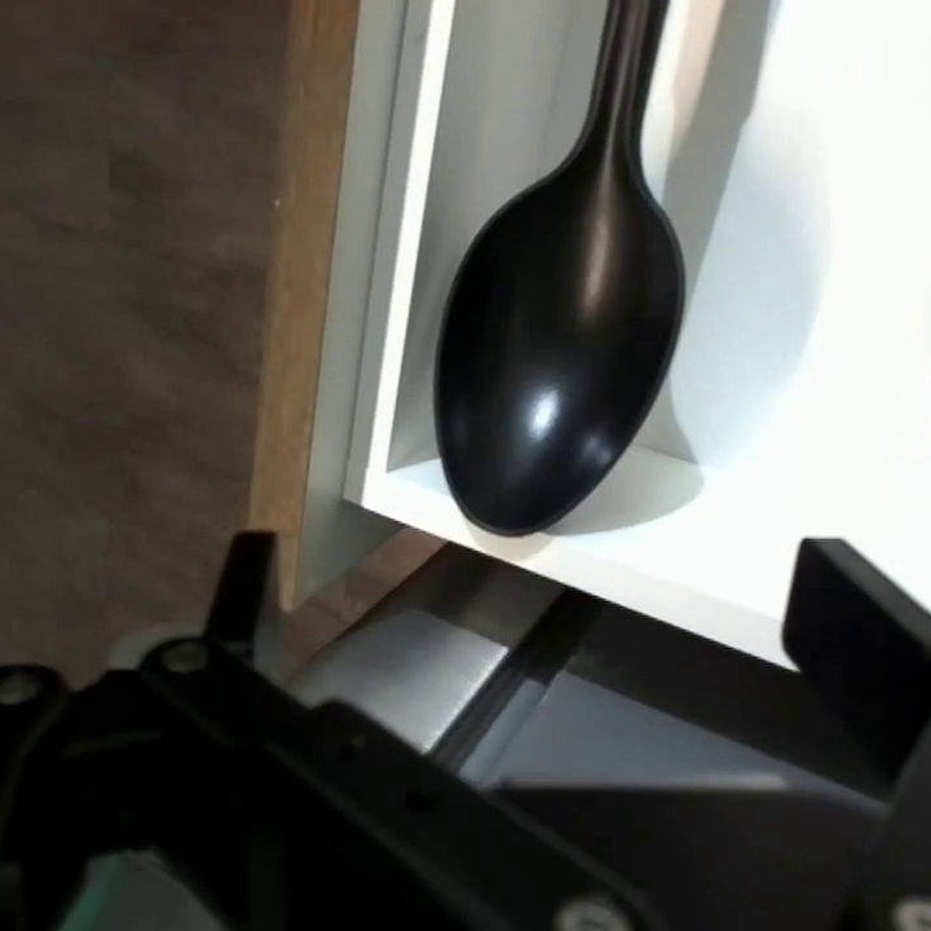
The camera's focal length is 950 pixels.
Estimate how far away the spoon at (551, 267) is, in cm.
25.1
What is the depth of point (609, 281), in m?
0.245
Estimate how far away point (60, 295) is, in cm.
146.2
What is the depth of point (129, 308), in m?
1.398
